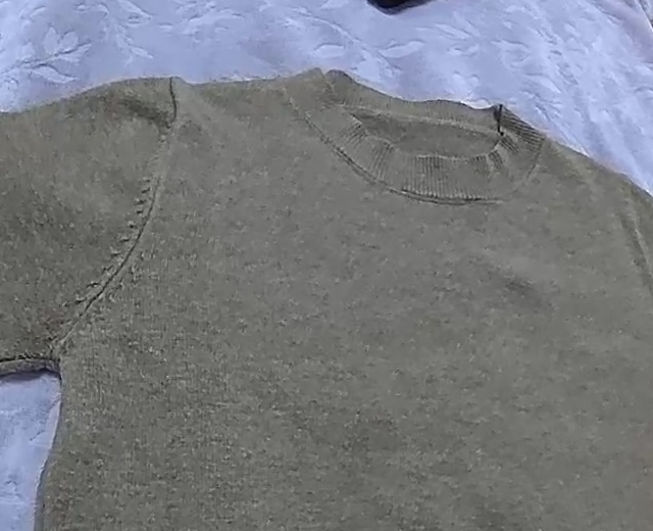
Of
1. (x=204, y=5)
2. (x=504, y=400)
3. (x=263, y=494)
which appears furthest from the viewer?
(x=204, y=5)

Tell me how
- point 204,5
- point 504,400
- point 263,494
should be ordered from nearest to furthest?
point 263,494 < point 504,400 < point 204,5

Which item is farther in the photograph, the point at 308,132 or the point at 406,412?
the point at 308,132

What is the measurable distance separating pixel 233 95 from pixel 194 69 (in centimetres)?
4.1

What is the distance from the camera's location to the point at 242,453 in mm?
254

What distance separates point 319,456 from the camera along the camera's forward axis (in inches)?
10.39

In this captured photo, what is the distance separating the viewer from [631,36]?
0.590 metres

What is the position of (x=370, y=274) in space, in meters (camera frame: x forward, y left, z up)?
(0.326, -0.023, -0.004)

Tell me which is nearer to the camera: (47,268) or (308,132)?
(47,268)

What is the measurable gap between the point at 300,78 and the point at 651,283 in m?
0.256

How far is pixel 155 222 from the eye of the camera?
303 mm

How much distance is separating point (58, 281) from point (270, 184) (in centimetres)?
12.4

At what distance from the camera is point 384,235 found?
34.2 centimetres

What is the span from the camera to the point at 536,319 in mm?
339

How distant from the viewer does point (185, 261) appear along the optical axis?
0.297m

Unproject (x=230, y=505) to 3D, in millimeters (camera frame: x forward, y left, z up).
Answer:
(241, 38, -97)

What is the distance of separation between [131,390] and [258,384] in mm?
56

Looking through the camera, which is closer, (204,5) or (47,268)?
(47,268)

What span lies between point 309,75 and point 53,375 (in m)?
0.244

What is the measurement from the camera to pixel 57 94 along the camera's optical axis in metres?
0.340

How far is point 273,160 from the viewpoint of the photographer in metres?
0.349

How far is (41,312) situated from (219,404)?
93mm

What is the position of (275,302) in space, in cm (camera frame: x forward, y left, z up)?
(30.1, 2.4, -1.8)
